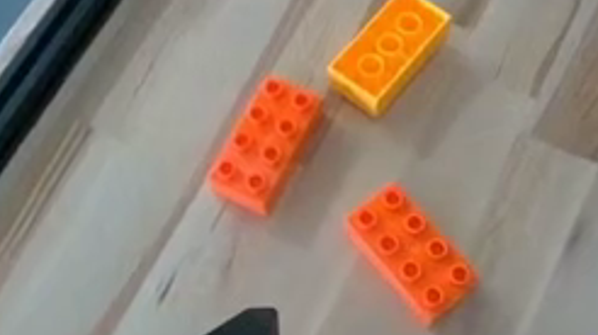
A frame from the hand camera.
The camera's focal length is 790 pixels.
longest side of the orange brick at (254, 166) (centimeters): 6.6
the orange brick at (254, 166) aperture needed (centimeters): 3.3
the orange brick at (254, 166) distance from lens (centimeters): 38.5
